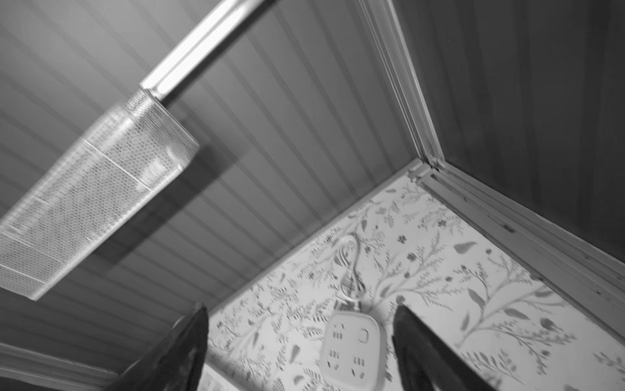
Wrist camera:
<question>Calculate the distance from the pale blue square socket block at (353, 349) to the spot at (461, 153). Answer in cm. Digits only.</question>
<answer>40.5</answer>
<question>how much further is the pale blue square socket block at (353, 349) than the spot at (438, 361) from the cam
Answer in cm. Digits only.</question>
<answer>27.1</answer>
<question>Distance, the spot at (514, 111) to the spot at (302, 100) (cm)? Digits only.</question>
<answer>32.5</answer>
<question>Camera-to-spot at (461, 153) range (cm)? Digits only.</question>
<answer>45.1</answer>
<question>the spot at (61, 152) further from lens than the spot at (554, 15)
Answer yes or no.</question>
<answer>Yes</answer>
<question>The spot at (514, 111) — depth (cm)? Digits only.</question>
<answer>27.8</answer>
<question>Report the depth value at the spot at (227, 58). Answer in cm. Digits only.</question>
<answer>38.7</answer>
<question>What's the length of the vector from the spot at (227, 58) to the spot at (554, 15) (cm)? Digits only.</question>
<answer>40.8</answer>
